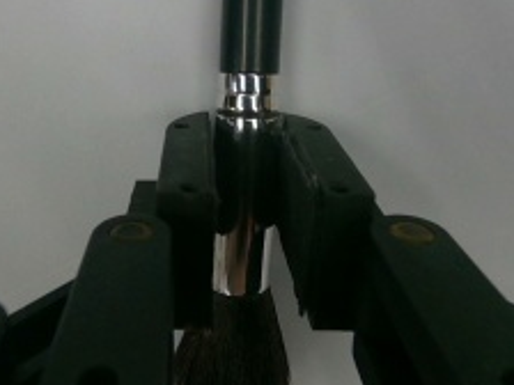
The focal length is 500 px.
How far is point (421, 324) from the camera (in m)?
0.05
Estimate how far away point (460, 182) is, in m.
0.10
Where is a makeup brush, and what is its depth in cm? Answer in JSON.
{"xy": [230, 356], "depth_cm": 8.8}
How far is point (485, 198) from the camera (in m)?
0.11
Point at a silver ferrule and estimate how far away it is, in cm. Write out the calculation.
Position in the image: (246, 120)
Opposite edges: (238, 295), (249, 75)
Apparent size = √((249 − 238)² + (295 − 75)²) = 220 px
Actual size ≈ 3.9 cm
Distance = focal length × actual size ÷ apparent size = 500 × 3.9 ÷ 220 = 8.9 cm
